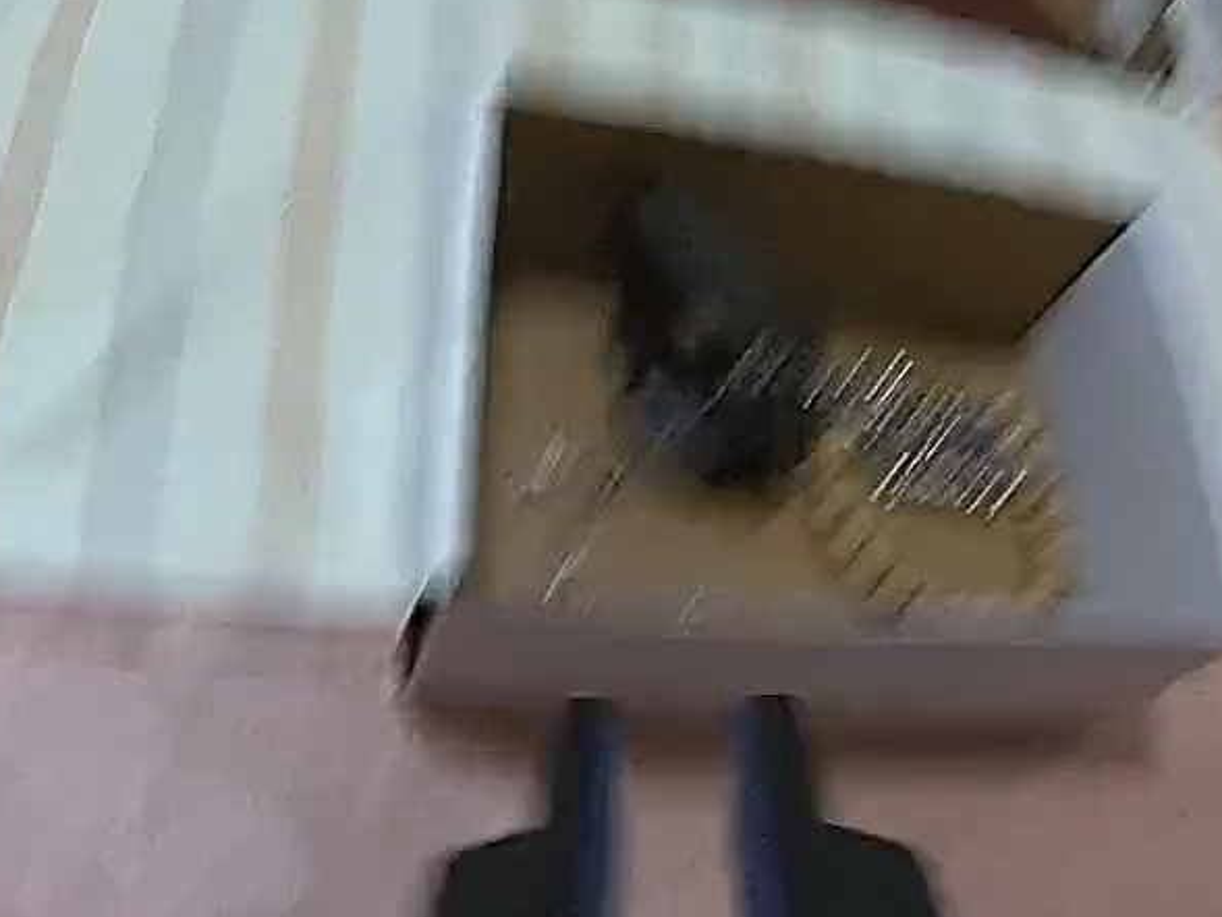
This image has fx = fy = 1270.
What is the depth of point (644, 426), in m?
0.309
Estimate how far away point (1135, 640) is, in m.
0.247
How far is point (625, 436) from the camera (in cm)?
31.3
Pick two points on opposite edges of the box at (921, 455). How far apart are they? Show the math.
True span ≈ 18.0 cm
Edges: (464, 392), (1206, 495)
Apparent span = √((1206 - 464)² + (495 - 392)²) = 749 px
